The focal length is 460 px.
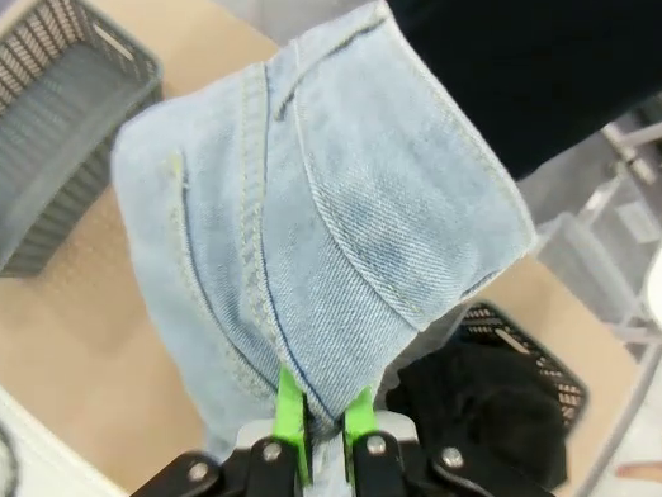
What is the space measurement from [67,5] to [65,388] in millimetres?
488

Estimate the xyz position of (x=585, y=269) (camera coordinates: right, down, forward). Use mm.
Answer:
(988, 71, 1610)

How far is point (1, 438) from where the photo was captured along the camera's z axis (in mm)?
582

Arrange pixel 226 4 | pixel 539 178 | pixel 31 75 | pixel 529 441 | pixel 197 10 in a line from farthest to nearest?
pixel 539 178, pixel 226 4, pixel 197 10, pixel 31 75, pixel 529 441

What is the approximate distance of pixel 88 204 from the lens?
1.688 feet

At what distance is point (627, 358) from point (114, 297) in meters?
0.788

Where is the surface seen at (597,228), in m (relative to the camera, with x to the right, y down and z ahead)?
(1.063, -0.091, 1.632)

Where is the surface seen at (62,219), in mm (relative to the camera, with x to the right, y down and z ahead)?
(-311, -37, 473)

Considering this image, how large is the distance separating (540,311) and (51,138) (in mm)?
729

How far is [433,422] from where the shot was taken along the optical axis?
0.392 meters

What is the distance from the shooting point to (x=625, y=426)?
1592 millimetres

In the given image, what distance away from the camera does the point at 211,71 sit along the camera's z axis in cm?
58.0

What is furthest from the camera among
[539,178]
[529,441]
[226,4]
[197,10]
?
[539,178]

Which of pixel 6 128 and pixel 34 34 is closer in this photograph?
pixel 34 34

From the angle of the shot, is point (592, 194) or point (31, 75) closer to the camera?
point (31, 75)

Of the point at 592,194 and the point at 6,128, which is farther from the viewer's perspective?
the point at 592,194

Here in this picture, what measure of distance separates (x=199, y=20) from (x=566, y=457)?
0.730 meters

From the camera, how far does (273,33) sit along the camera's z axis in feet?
5.053

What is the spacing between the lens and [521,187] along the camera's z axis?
1.656 m

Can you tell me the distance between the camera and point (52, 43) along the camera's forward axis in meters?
0.506

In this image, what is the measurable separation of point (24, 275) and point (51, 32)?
0.319 m

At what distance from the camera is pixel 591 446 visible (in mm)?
624

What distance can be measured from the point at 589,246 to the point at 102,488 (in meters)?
1.680
